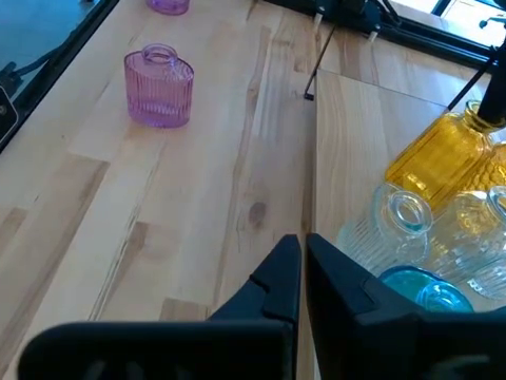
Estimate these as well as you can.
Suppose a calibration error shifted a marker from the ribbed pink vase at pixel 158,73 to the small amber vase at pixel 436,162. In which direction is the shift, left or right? Right
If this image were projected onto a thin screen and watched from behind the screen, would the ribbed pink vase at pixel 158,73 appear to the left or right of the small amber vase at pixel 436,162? Right
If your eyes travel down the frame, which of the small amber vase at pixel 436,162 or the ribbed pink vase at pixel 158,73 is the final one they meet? The small amber vase
